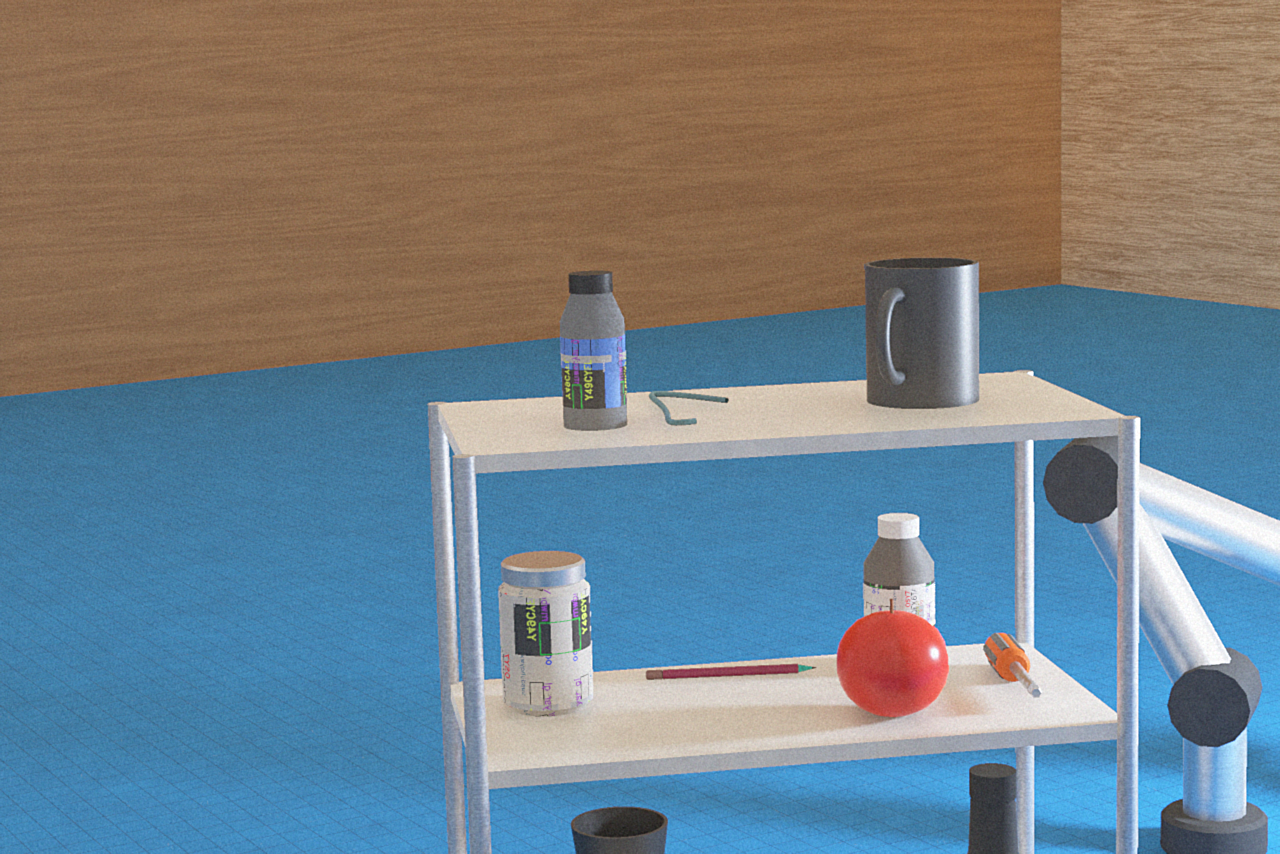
**How far is the screwdriver at 1010,661 from me, looking through this camera?**
1.7 meters

**Tell me the distance from the viewpoint to the jar at 545,633.**
1.7 meters

**What depth would a depth sensor at the camera report for the bottle at 593,355?**
1.6 meters

**What's the camera-distance offset of point 248,31 beyond the pen at 726,671?**
3.2 meters

**What is the true 3D distance from the pen at 726,671 to the bottle at 593,355?**
0.3 meters

